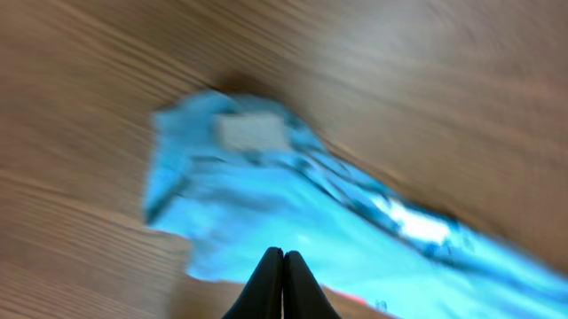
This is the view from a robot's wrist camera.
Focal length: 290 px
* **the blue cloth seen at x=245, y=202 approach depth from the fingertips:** 15cm
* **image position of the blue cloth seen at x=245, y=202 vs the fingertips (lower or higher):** higher
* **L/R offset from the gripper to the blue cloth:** left: 4cm
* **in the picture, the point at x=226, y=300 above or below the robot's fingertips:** below
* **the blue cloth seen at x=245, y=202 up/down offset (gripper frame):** down: 8cm
